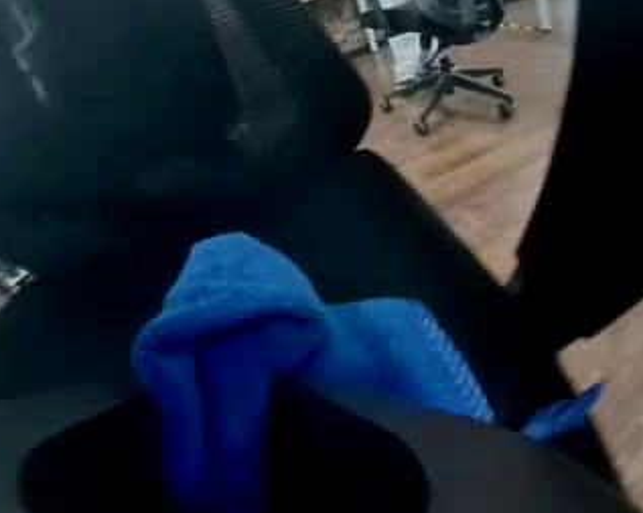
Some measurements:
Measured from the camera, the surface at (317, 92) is 9.4 inches away.
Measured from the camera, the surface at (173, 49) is 7.3 inches away.
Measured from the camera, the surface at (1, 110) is 6.2 inches away.
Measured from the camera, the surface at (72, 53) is 6.3 inches away.
